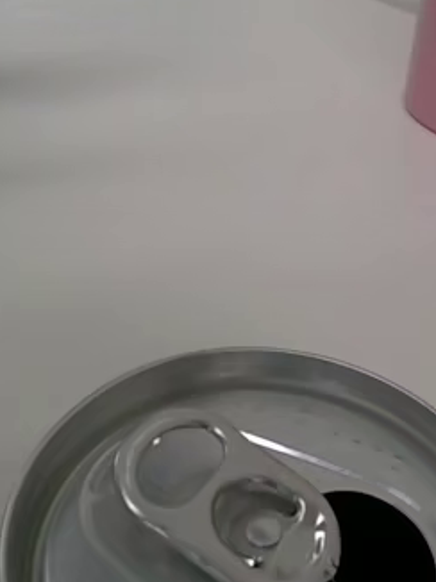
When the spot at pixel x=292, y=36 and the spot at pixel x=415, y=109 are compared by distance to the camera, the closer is the spot at pixel x=415, y=109.
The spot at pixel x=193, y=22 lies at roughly 57.8 centimetres from the camera.
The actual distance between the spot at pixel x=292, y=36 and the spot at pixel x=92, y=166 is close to 26.5 centimetres.
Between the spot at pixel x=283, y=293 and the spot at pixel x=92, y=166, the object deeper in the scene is the spot at pixel x=92, y=166.
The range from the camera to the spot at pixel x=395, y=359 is 24.6 centimetres.
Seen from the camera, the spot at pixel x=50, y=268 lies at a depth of 28.5 centimetres.
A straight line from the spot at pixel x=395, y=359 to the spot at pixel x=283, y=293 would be 5.2 centimetres long.
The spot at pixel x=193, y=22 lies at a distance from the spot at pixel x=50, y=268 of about 36.4 centimetres.
